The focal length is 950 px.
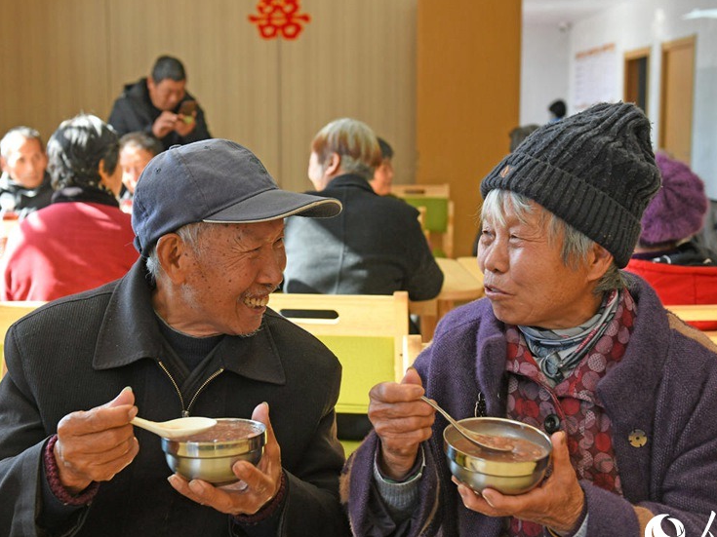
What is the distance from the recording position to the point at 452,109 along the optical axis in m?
7.09

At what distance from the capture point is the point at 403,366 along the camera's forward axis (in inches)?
78.2

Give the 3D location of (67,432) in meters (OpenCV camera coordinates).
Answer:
(-0.36, 0.20, 1.15)

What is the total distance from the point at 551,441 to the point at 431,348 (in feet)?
1.09

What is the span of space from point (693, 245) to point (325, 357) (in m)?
1.55

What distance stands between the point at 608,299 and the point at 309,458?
52 cm

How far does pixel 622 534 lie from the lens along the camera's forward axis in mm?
1234

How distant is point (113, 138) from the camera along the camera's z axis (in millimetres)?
3216

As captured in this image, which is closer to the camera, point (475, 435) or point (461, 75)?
point (475, 435)

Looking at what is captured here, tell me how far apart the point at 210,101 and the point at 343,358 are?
18.5 ft

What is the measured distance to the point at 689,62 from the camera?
9008 mm

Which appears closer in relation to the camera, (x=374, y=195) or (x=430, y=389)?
(x=430, y=389)

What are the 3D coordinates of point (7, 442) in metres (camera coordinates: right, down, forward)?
(-0.50, 0.25, 1.33)

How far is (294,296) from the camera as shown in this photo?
2130mm

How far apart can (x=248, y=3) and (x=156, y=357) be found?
248 inches

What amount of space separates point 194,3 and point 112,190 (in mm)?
4413

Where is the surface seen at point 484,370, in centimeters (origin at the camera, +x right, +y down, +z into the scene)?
(19, 15, 140)

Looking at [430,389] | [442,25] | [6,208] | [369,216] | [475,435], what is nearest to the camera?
[475,435]

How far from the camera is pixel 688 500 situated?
1.30m

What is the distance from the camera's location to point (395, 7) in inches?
290

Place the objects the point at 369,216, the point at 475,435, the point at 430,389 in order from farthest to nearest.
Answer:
the point at 369,216, the point at 430,389, the point at 475,435

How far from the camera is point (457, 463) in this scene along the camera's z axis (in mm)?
1160

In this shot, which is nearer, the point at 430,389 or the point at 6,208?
the point at 430,389
